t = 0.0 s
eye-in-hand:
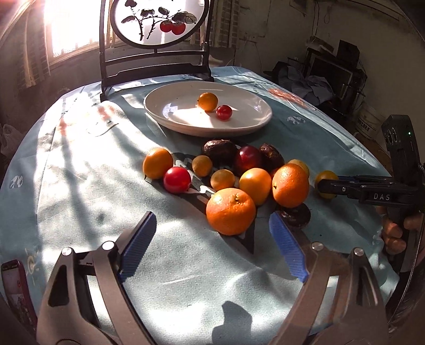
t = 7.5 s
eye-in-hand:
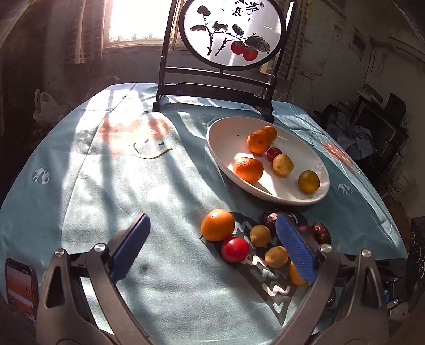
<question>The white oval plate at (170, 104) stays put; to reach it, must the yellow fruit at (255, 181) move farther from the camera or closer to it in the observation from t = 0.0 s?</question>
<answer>farther</answer>
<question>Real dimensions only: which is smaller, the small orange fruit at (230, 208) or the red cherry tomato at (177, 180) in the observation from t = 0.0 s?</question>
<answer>red cherry tomato</answer>
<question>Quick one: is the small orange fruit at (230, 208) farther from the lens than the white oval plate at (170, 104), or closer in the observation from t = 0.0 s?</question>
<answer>closer</answer>
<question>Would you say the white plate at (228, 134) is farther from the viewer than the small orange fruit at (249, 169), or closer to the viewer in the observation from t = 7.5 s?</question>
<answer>farther</answer>
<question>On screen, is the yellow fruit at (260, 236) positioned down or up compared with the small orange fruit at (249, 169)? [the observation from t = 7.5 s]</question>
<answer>down</answer>
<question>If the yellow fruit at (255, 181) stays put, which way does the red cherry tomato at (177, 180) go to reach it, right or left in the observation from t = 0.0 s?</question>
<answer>right</answer>
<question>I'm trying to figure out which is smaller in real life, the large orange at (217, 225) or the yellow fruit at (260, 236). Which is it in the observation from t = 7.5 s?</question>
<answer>yellow fruit</answer>
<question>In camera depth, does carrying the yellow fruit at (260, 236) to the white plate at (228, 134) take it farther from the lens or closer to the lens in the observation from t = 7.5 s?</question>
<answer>farther</answer>
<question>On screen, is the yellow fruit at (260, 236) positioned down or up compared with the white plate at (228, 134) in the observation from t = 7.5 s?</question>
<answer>down</answer>
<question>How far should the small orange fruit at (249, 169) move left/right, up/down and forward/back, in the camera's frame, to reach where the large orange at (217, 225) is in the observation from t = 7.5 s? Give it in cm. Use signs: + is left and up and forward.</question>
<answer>(5, -6, -6)</answer>
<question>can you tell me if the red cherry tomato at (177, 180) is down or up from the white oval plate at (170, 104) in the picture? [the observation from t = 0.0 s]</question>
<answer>down</answer>
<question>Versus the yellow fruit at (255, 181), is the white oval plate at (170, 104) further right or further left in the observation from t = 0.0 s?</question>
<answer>left</answer>
